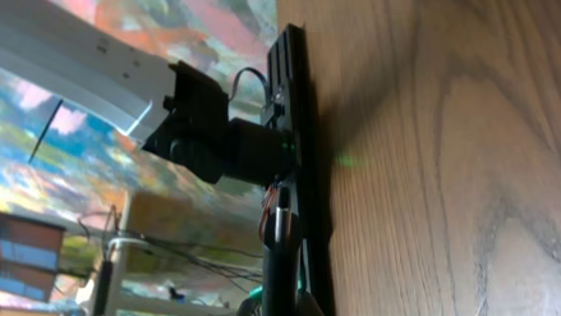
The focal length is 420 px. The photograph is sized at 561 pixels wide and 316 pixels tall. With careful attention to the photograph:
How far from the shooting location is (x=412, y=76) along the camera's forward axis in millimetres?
341

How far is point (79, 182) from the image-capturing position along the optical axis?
5.061ft

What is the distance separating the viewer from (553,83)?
233mm

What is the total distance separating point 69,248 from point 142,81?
1.819m

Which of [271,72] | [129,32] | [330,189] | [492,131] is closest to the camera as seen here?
[492,131]

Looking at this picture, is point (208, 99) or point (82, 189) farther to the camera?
point (82, 189)

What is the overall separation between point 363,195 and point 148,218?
154.5 centimetres

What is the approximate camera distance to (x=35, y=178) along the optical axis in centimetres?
152.3

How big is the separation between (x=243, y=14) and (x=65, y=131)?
725 millimetres

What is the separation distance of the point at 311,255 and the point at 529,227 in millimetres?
193

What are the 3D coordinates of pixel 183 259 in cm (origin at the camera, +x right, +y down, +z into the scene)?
(-49.3, 51.3, 206.4)

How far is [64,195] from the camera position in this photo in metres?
1.618

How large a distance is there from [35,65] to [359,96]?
0.272 meters

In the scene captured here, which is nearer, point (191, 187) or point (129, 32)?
point (129, 32)

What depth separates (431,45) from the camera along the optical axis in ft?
1.084

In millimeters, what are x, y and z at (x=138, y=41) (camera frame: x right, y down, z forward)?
(-353, -289, 1033)

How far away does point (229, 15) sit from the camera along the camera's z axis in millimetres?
987

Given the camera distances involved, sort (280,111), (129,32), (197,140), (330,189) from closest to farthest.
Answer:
(197,140) → (330,189) → (280,111) → (129,32)

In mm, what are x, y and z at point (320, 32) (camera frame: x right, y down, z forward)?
(47, -151, 512)

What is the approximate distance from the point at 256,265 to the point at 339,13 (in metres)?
1.708

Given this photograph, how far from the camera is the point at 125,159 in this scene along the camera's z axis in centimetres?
142.9

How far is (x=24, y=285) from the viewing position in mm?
2139

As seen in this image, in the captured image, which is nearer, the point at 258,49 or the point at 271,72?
the point at 271,72
